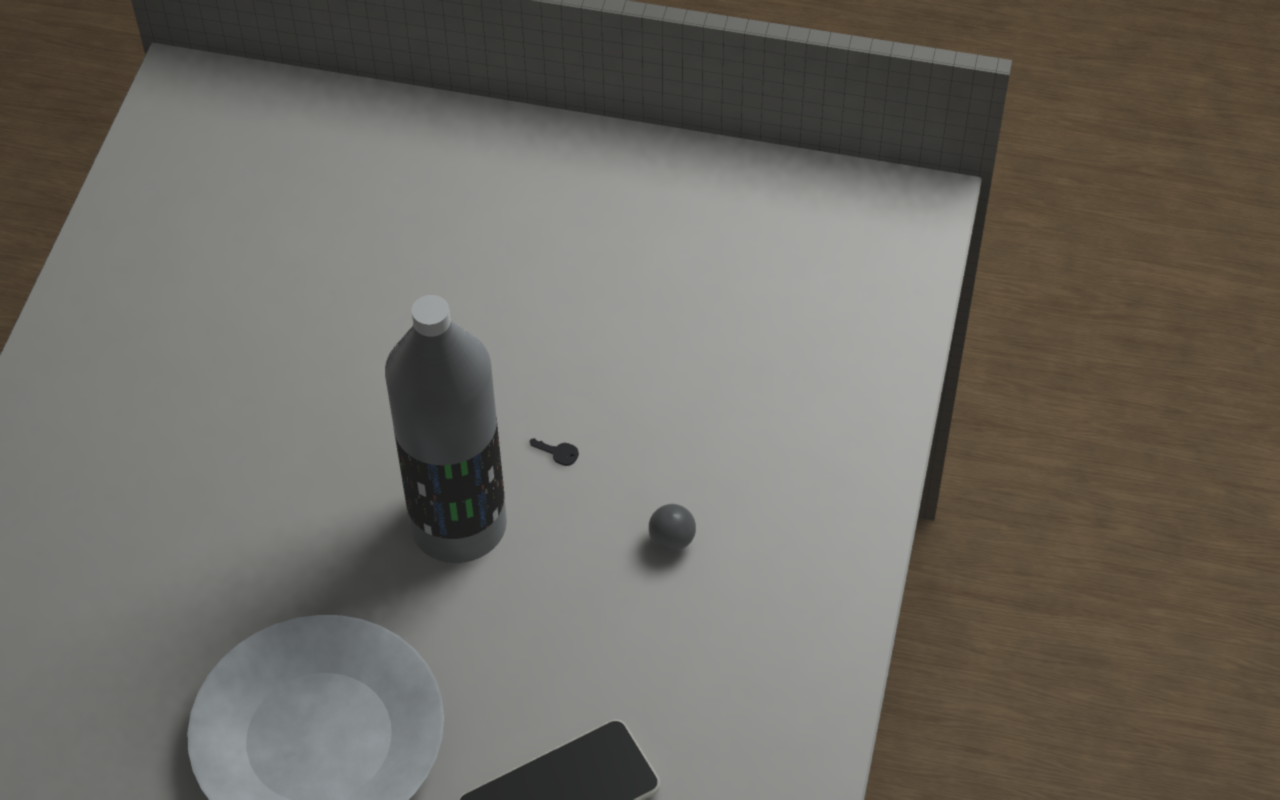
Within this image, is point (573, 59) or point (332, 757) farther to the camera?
point (573, 59)

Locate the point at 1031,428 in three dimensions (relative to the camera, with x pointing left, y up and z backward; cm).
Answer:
(-49.2, -3.6, -295.2)

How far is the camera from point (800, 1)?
339.9 cm

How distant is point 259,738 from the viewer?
199.5cm

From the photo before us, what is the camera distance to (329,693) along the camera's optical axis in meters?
2.02

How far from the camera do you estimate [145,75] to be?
245.7cm

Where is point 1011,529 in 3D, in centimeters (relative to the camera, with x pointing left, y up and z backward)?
(-45.3, -15.8, -286.4)

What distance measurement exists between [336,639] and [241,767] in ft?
0.46

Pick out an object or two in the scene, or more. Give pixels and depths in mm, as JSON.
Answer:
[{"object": "ball", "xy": [672, 527], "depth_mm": 2074}, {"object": "bottle", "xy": [446, 436], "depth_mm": 1942}]

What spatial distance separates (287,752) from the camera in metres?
1.99

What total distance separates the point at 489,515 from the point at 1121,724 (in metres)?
0.98

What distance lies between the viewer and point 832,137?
2.37 metres

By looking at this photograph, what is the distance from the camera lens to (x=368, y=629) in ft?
6.68

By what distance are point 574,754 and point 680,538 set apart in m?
0.22

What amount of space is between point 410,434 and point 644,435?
30.1cm

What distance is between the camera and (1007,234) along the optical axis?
10.296 feet

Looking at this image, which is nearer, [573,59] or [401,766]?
[401,766]
